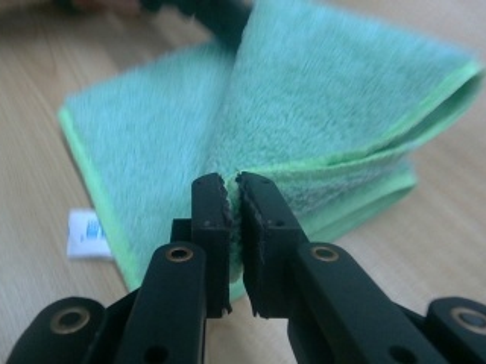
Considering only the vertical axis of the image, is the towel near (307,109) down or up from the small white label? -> up
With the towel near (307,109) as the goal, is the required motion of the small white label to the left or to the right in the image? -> right
